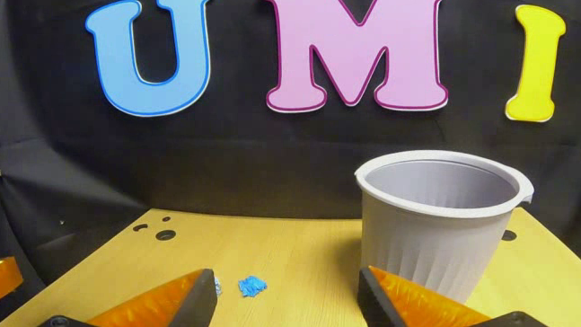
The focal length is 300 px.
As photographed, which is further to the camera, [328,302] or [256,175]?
[256,175]

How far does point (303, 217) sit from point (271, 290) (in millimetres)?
258

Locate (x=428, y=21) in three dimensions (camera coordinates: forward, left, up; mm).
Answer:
(439, -267, 302)

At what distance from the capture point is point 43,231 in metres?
0.625

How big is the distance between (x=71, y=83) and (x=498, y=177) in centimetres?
92.7

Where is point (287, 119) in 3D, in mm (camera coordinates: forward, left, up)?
(565, 5, 98)

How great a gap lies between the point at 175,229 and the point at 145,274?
0.195 m

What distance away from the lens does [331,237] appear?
2.006 feet

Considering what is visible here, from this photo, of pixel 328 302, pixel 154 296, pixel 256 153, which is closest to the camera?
pixel 154 296

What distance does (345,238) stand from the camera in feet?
1.983

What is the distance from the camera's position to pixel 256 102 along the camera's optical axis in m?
0.557

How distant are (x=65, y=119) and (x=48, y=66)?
0.182m

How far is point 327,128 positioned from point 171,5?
0.439 metres

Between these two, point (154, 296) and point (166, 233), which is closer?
point (154, 296)

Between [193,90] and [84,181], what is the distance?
0.479 m

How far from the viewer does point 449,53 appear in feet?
1.504

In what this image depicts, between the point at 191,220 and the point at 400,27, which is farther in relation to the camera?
the point at 191,220

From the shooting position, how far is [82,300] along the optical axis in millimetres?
379

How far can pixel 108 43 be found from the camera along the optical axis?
50.9 centimetres

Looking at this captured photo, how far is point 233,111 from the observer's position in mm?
570

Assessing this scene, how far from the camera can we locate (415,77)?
49.2 centimetres

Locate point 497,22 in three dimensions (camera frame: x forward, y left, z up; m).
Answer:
(0.408, -0.430, 0.318)

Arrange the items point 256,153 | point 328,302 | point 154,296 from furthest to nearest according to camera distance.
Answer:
1. point 256,153
2. point 328,302
3. point 154,296
